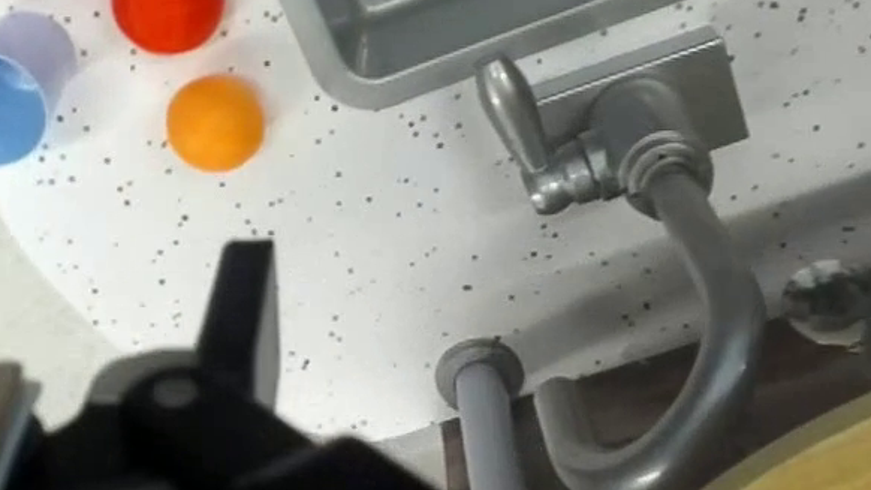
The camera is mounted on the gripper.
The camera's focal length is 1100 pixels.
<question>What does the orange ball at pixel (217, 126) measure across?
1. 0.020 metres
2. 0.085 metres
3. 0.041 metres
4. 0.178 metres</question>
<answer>3</answer>
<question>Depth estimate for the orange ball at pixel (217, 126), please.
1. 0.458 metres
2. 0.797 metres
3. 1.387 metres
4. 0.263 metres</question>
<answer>1</answer>
